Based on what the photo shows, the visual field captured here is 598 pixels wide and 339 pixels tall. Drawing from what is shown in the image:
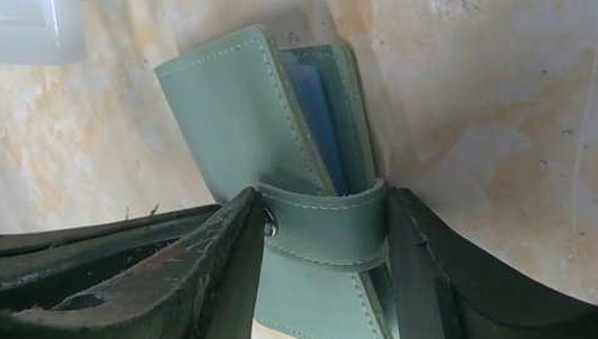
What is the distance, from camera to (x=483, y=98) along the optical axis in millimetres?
119

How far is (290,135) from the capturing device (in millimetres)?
144

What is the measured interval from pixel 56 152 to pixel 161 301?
298 mm

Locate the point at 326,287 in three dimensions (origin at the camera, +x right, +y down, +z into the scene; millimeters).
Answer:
(8, 34, 159)

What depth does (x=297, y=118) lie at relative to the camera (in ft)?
0.463

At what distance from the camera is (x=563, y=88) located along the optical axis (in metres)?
0.105

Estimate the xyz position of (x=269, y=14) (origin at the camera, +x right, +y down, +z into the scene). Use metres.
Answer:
(-0.009, -0.046, 0.157)

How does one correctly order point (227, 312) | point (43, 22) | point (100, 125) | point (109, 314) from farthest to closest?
1. point (100, 125)
2. point (43, 22)
3. point (227, 312)
4. point (109, 314)

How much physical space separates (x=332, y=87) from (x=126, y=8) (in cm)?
10.9

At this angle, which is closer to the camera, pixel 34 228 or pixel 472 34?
pixel 472 34

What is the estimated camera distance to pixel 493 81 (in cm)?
11.6

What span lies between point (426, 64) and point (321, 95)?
33mm

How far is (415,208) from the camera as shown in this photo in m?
0.123

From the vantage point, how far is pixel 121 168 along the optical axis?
0.282 meters

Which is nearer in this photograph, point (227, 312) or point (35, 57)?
point (227, 312)

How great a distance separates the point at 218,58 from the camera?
0.507 feet

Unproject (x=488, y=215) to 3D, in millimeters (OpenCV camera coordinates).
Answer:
(48, 12, 133)

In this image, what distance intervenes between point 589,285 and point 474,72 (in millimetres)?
56

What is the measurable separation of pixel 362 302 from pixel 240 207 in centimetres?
4.9

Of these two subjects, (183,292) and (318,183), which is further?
(318,183)

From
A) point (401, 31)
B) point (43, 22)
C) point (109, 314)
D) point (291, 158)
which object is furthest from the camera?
point (43, 22)

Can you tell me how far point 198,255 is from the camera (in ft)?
0.320
